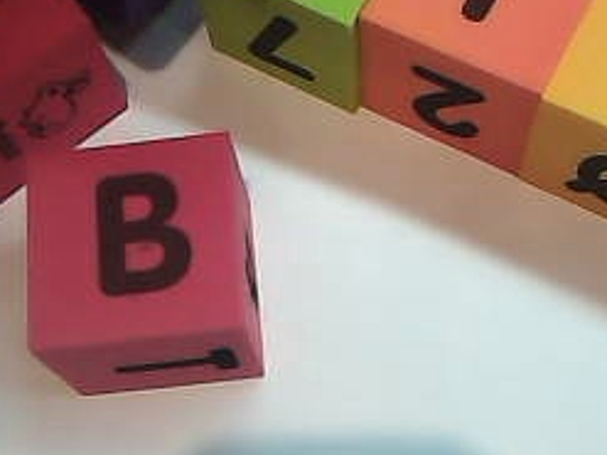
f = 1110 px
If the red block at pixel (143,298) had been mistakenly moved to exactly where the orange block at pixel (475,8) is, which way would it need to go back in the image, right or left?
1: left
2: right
1
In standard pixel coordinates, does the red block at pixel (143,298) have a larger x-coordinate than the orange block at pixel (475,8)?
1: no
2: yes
1
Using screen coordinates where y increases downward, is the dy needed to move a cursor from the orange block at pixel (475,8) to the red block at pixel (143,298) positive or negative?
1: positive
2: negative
1
